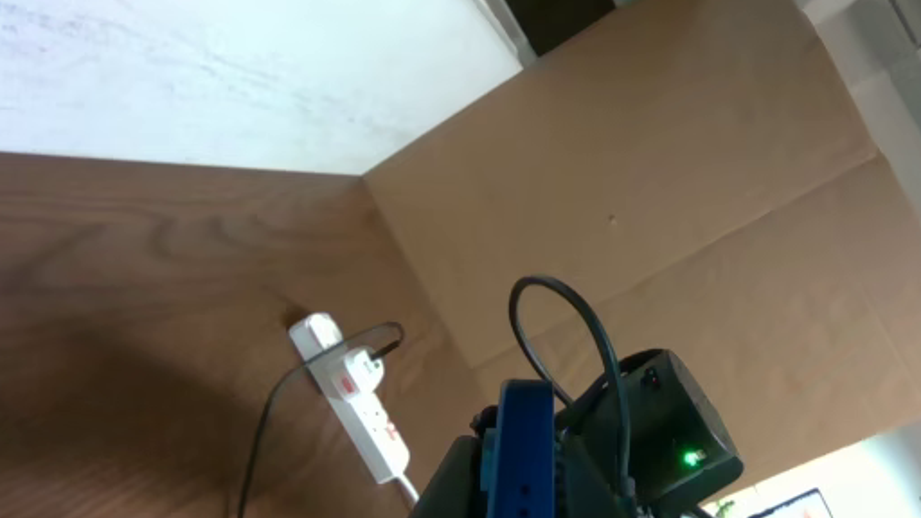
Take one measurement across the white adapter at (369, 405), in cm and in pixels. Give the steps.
Actual span ≈ 20.7 cm
Edge pixels: (313, 313), (406, 465)
Span in pixels = √((406 − 313)² + (465 − 313)²) = 178 px
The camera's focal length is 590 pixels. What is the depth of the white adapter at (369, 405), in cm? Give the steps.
Distance from the camera = focal length × actual span ÷ span in pixels = 590 × 20.7 ÷ 178 = 68.6 cm
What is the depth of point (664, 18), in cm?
92.1
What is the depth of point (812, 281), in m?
0.93
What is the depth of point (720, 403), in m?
0.98
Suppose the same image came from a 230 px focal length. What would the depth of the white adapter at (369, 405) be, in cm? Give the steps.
Distance from the camera = focal length × actual span ÷ span in pixels = 230 × 20.7 ÷ 178 = 26.7 cm
